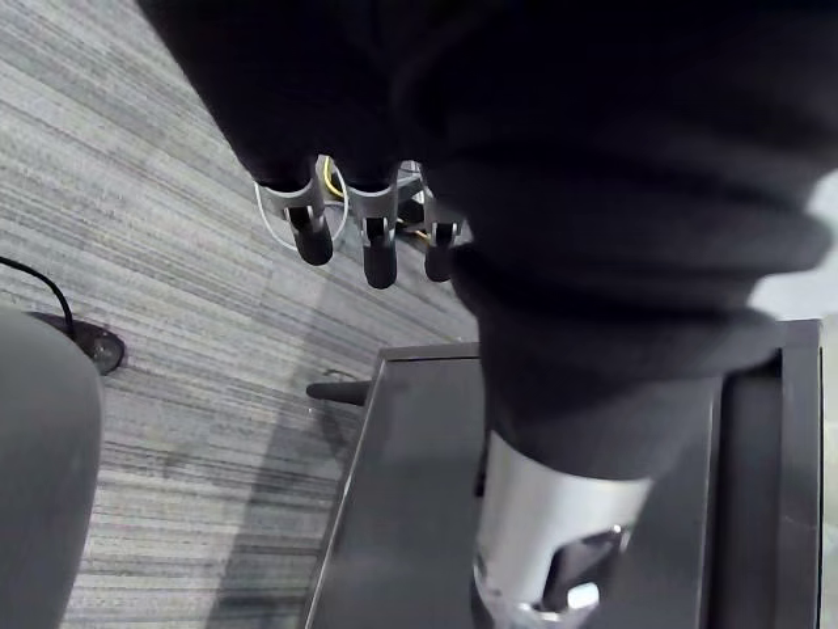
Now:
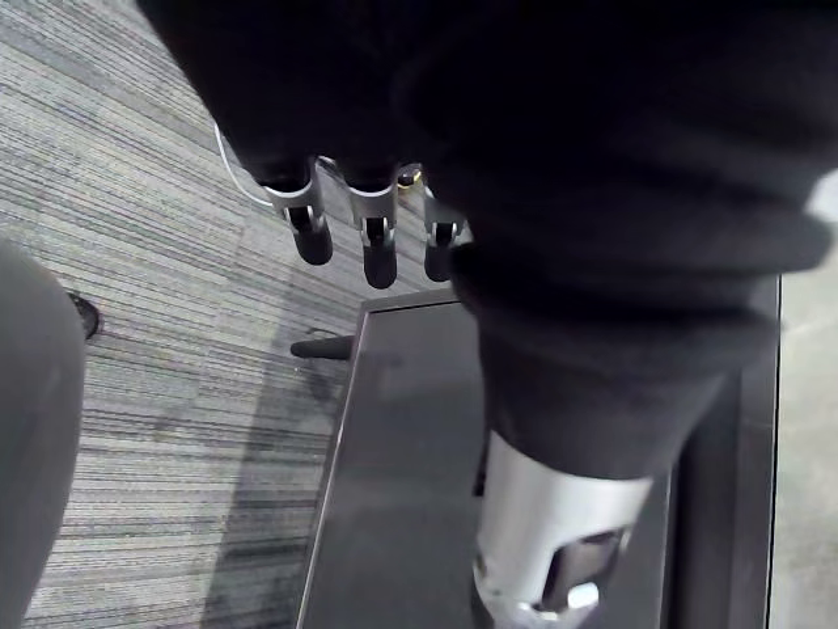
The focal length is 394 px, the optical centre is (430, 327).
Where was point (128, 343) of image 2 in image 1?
[150, 378]
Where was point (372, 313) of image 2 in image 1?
[389, 362]
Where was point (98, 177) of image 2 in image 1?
[140, 220]
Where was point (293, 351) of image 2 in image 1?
[309, 392]
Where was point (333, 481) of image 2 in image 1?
[337, 533]
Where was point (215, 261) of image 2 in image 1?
[242, 301]
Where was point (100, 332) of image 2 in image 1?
[123, 365]
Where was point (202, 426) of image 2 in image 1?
[211, 464]
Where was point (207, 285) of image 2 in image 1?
[231, 323]
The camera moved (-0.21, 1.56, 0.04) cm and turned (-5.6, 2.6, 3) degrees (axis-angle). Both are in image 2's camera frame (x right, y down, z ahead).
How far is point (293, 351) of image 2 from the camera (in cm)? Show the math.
In image 1: (309, 392)
Lens distortion: small
With the camera's turn undone = (309, 392) rotated by (5.6, -2.6, -3) degrees = (293, 360)
Disparity in y = 360 - 351 = 9 px, too small to triangulate
Estimated depth ≈ 66.8 cm
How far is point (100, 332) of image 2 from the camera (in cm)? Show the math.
In image 1: (123, 365)
Lens distortion: small
With the camera's turn undone = (123, 365) rotated by (5.6, -2.6, -3) degrees = (97, 344)
Disparity in y = 344 - 332 = 12 px
Pixels from centre = 344 - 327 = 17 px
Depth = (focal length × move down - pixels from centre × move ahead) / disparity = (394 × 1.56 - 17 × 0.04) / 12 = (614.64 - 0.68) / 12 = 613.96 / 12 = 51.2 cm
